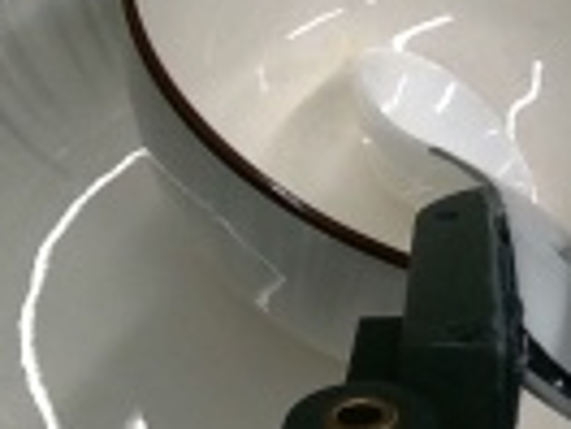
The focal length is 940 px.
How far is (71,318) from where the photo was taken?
0.18 meters

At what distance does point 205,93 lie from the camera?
172mm

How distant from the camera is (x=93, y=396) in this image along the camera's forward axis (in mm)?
173

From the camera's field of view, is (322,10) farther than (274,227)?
Yes

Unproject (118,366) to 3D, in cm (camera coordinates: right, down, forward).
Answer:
(-2.8, 2.7, 17.7)

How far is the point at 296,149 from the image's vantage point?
0.18 metres

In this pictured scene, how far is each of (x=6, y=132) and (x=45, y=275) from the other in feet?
0.09

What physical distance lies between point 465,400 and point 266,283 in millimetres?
69

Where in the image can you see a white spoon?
(516,231)

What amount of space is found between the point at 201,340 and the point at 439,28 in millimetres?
78

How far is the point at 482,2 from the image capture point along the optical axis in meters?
0.19

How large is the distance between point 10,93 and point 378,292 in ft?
0.35

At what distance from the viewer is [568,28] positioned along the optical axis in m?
0.19

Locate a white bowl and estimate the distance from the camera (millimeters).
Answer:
(473,19), 192 millimeters

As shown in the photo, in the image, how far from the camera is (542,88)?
18.9cm

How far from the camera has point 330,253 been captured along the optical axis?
11.7 cm

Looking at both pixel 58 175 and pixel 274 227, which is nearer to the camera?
pixel 274 227

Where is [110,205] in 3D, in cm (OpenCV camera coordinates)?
(-3.3, -0.2, 19.8)
